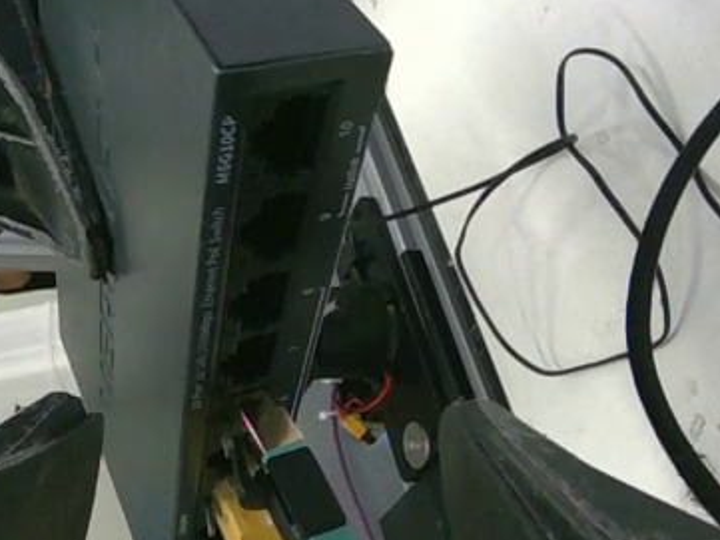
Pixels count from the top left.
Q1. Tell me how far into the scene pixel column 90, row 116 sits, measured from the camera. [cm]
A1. Somewhere near 16.7 centimeters.

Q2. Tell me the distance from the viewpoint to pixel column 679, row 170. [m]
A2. Its depth is about 0.386 meters.

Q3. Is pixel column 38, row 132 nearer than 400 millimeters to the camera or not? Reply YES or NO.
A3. YES.

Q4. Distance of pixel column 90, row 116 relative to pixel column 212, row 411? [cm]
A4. About 6.4 centimeters.

